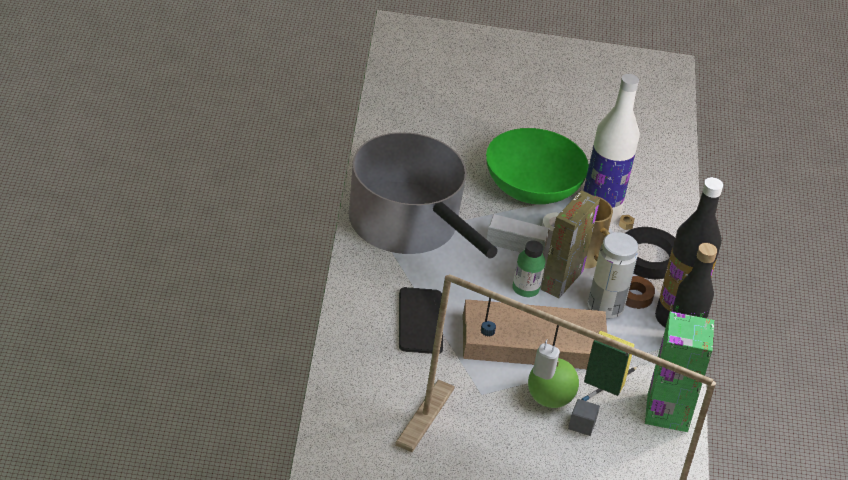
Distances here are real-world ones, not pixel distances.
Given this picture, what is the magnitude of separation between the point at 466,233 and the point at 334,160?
1585 mm

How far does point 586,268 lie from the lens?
3.405m

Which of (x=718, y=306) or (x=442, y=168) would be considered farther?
(x=718, y=306)

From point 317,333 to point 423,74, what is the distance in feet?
2.520

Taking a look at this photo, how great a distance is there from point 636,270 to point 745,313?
3.951ft

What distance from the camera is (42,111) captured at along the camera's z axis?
4802 mm

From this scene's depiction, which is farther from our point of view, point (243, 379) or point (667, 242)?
point (243, 379)

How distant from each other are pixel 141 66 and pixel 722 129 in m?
1.521

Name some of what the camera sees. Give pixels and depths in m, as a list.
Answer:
- box [570, 244]: 3.255 m
- bottle [529, 270]: 3.291 m

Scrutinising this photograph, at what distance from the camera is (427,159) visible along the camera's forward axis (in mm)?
3477

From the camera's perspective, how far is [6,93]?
483.9 centimetres

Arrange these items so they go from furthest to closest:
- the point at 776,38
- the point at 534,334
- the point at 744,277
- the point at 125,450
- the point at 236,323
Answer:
the point at 776,38 > the point at 744,277 > the point at 236,323 > the point at 125,450 > the point at 534,334

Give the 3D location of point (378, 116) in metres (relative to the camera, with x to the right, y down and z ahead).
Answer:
(-0.086, -0.234, 3.665)

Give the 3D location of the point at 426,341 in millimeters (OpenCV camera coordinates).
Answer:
(4, 168, 3210)

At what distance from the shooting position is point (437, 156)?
11.357 ft

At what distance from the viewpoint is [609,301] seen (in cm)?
328.1

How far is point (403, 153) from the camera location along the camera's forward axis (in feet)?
11.407

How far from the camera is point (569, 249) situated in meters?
3.262
